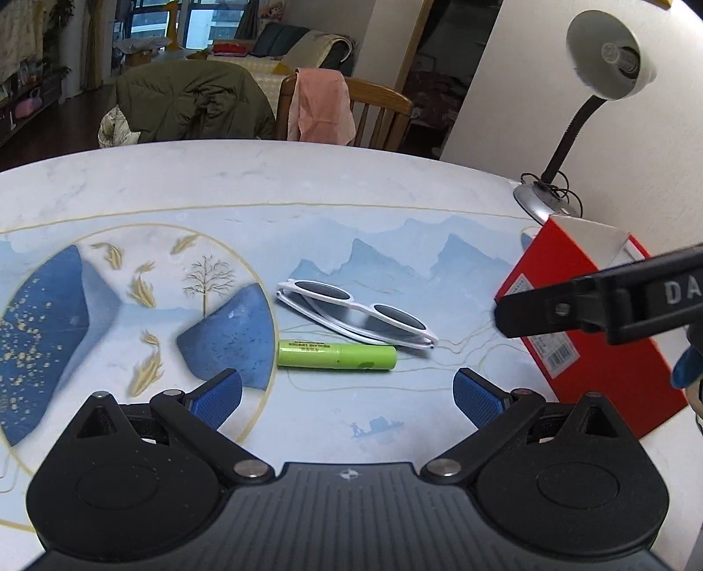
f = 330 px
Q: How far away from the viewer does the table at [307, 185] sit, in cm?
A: ~38.5cm.
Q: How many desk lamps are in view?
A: One
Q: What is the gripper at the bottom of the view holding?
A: Nothing
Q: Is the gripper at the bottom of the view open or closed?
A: Open
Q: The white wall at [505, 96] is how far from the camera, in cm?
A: ~82.1cm.
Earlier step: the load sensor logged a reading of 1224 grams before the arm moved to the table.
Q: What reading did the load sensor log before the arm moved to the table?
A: The load sensor logged 1224 grams.
